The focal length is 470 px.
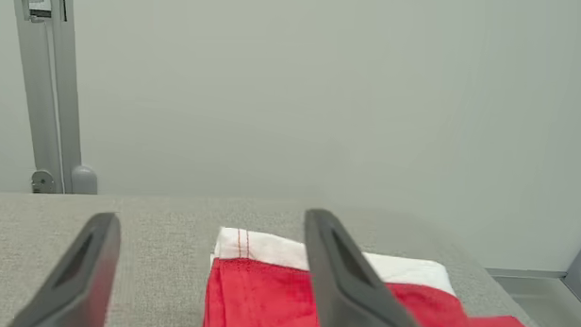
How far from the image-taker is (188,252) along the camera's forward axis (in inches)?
14.38

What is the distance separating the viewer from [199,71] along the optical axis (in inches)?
22.88

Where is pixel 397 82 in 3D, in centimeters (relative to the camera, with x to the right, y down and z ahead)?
(13.8, -10.7, 66.6)

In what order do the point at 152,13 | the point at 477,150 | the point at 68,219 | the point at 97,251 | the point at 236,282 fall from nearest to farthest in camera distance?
the point at 97,251 → the point at 236,282 → the point at 68,219 → the point at 152,13 → the point at 477,150

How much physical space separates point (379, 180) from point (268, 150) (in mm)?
185

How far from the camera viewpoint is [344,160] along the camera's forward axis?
702mm

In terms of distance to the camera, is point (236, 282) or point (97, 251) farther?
point (236, 282)

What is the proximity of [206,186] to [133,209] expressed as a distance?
26.1cm

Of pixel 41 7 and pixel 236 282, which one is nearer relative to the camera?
pixel 236 282

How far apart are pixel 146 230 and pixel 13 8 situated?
32.3 cm

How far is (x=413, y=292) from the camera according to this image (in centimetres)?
26.8

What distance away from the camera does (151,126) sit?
595 millimetres

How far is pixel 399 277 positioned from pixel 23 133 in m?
0.501

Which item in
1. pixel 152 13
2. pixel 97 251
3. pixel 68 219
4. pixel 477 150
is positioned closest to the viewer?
pixel 97 251

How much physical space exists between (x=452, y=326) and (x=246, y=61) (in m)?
0.419

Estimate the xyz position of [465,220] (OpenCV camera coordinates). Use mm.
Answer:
(282, 96, 830)

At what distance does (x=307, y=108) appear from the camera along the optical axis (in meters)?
0.647

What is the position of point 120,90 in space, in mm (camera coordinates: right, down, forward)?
(-214, -93, 562)

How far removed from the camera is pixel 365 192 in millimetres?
738

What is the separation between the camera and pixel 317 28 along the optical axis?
0.602m

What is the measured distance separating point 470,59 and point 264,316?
1.792 feet

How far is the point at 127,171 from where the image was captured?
617 mm

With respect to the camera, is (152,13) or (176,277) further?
(152,13)
